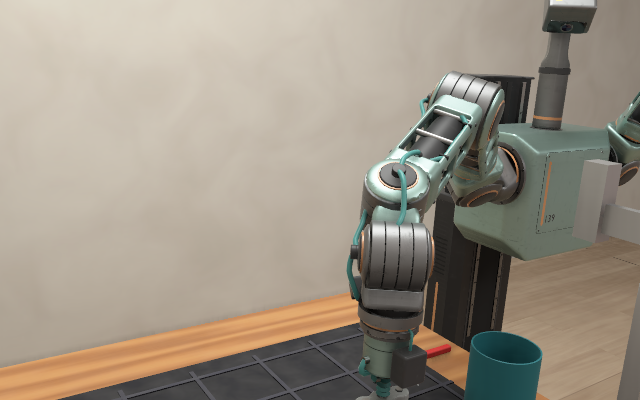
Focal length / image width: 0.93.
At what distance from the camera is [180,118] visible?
2.417 m

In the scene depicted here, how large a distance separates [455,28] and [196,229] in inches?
66.96

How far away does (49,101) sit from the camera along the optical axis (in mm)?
2136

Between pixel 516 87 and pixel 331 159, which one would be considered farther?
pixel 331 159

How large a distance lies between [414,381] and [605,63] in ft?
12.792

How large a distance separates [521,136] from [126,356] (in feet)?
2.778

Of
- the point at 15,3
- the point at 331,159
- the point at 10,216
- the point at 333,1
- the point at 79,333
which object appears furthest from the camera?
the point at 331,159

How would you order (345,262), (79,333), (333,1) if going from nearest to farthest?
(79,333) < (333,1) < (345,262)

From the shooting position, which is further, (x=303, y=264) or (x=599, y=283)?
(x=599, y=283)

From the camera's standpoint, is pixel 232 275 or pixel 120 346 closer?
pixel 120 346

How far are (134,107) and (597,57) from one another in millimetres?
3000

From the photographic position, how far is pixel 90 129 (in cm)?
223.5

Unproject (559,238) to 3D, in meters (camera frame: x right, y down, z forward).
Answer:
(0.527, 0.085, 1.311)

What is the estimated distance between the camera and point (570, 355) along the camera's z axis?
2.616m

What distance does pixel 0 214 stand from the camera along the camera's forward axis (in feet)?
7.001

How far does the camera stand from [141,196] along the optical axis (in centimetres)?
240.3

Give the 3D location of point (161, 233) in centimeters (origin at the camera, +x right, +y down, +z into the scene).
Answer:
(-66.1, 14.0, 248.8)

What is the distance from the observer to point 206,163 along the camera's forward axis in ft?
8.285

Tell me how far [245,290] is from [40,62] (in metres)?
1.303

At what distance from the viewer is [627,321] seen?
2.994m

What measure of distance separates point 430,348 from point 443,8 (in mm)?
2442

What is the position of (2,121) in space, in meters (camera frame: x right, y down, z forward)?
(-1.101, -0.272, 2.069)

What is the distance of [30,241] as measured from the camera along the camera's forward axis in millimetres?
2211
